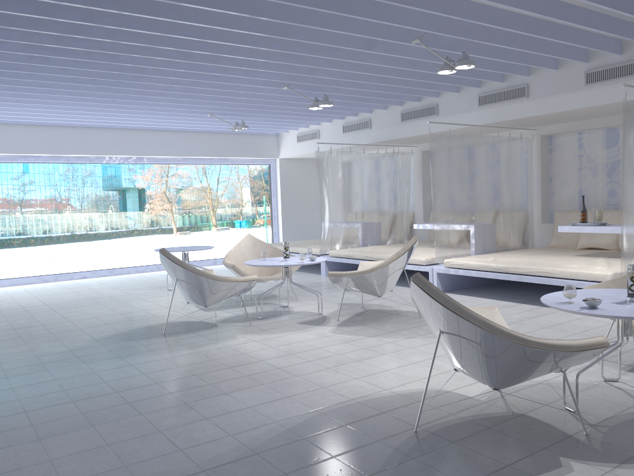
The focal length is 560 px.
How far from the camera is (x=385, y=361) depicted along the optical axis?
386 centimetres

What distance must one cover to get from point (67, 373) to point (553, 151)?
257 inches

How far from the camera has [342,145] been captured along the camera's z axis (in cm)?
945

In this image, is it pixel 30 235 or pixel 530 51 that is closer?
pixel 530 51

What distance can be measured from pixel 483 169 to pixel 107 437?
5566 mm

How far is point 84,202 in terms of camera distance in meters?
10.8

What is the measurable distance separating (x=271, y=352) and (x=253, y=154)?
23.3 ft

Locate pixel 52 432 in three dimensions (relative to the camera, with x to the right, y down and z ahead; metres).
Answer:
(-1.33, 0.98, 2.85)

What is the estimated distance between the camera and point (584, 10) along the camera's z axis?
15.1 feet

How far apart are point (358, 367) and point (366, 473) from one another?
1.47 m

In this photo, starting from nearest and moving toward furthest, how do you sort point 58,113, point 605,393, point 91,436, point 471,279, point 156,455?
1. point 156,455
2. point 91,436
3. point 605,393
4. point 471,279
5. point 58,113

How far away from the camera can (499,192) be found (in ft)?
23.7

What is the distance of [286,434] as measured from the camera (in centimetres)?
271

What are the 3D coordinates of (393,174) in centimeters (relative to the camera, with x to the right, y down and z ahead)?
(124, -103, 912)

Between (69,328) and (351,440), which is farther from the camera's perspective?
(69,328)

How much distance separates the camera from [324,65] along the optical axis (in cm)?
570

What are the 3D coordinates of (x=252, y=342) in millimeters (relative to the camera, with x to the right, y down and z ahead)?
(-520, 841, 4546)

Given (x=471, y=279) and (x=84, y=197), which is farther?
(x=84, y=197)

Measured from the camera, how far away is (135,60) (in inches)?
209

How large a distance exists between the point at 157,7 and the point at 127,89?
287cm

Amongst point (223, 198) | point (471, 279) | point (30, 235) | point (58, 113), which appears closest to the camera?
point (471, 279)

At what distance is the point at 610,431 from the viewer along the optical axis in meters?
2.60

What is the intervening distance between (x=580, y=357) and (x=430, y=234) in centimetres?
668
